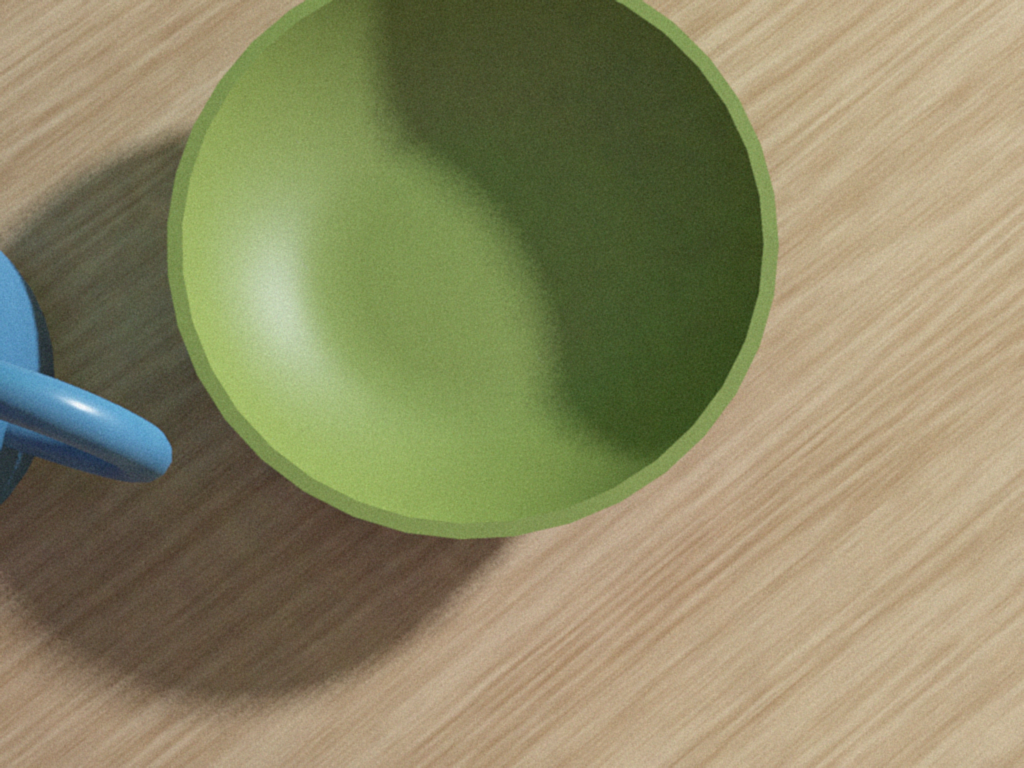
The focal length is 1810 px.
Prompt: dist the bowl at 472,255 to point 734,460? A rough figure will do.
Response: ~70 millimeters.

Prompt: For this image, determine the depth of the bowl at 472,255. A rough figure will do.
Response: ~384 millimeters.

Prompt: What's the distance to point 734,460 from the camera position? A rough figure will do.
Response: ~379 millimeters.

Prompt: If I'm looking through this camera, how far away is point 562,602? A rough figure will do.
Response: ~372 millimeters.

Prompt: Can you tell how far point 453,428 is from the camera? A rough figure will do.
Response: ~375 millimeters.

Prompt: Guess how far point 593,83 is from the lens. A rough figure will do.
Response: ~384 millimeters.

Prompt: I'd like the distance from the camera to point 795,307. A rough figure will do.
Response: ~386 millimeters.

